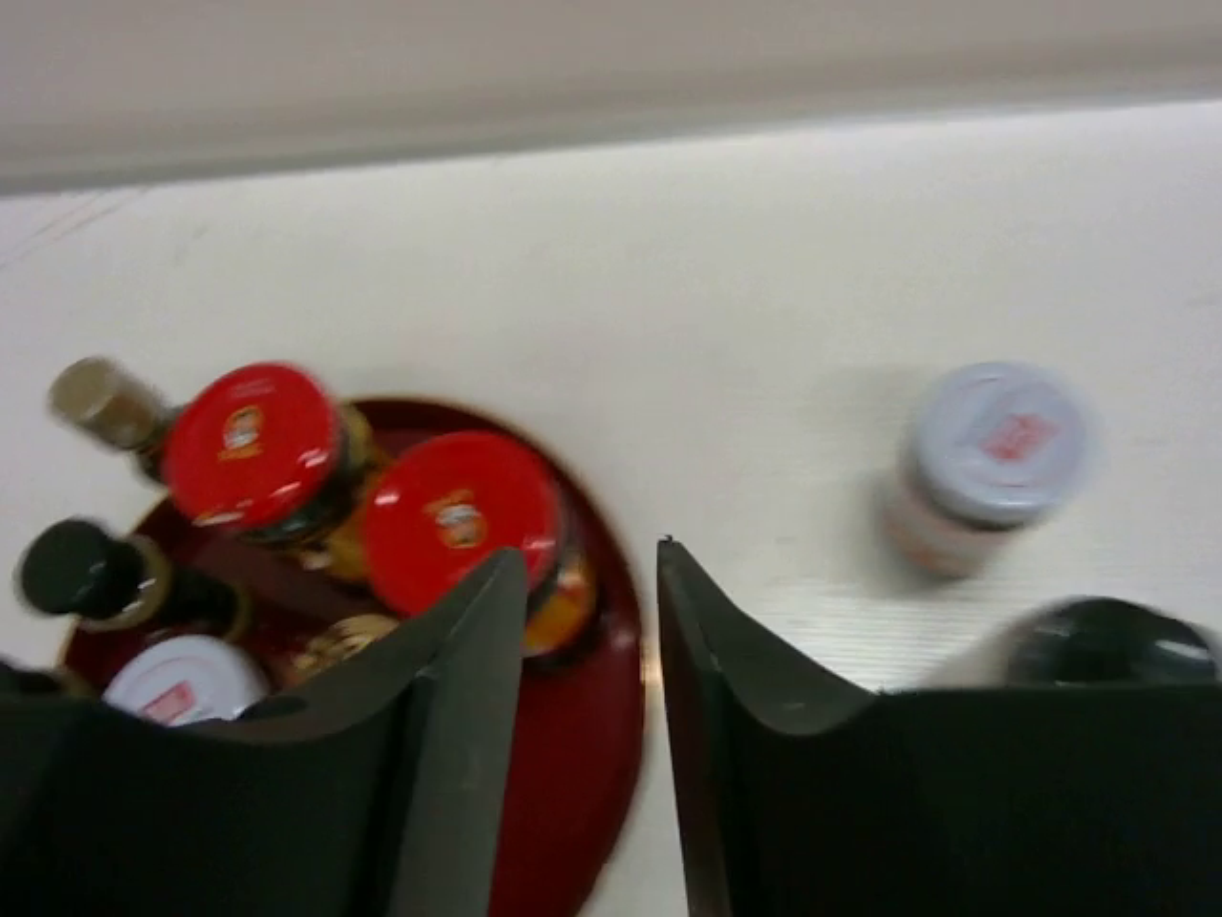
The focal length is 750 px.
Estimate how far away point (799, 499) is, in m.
0.37
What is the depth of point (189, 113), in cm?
51.5
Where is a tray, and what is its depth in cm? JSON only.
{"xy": [579, 736], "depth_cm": 34.2}
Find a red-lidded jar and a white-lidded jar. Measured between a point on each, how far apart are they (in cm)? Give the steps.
Red-lidded jar: at (273, 463), depth ≈ 26.4 cm
White-lidded jar: at (995, 457), depth ≈ 27.2 cm
Difference across the image ≈ 25.9 cm
Depth difference = 27.2 - 26.4 = 0.8 cm
Distance = √(difference across the image² + depth difference²) = √(25.9² + 0.8²) = 25.9 cm
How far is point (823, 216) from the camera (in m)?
0.44
